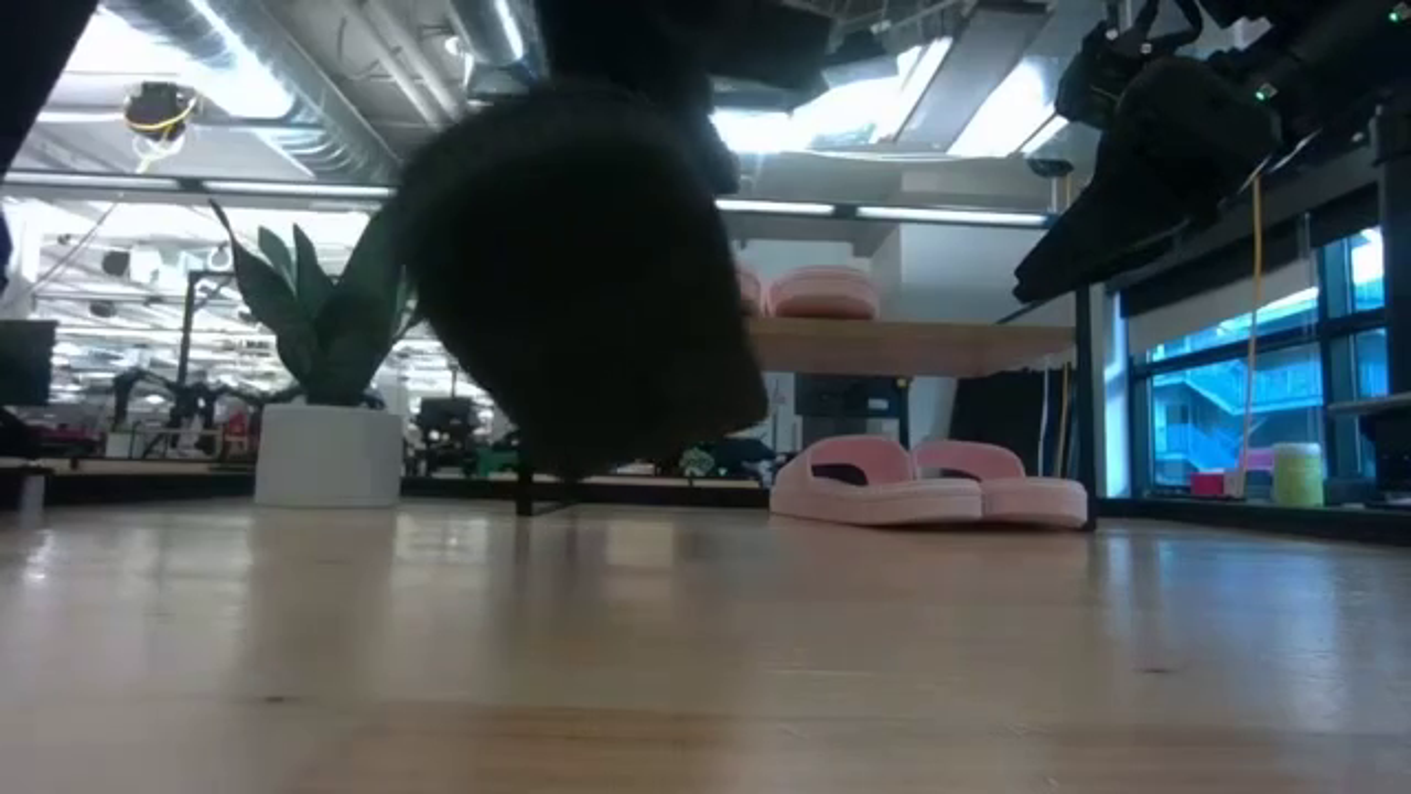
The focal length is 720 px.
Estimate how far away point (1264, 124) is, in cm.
29.1
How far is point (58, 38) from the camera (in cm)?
35.5
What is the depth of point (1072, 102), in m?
0.408
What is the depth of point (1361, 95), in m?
0.344
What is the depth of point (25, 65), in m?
0.352
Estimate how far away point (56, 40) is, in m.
0.355
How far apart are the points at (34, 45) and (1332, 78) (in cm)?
62.2
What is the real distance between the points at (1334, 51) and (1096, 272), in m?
0.138
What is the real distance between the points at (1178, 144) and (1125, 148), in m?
0.031
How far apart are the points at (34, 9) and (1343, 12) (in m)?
0.618
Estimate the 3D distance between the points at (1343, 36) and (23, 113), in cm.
64.2
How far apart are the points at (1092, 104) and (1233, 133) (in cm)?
11.8
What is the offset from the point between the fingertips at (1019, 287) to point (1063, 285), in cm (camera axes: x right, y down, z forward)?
3.2, -0.4, 1.5
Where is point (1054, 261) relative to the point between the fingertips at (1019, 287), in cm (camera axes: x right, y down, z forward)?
0.2, -0.8, -3.6
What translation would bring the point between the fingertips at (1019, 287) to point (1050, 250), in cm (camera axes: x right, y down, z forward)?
0.0, -1.4, -3.5
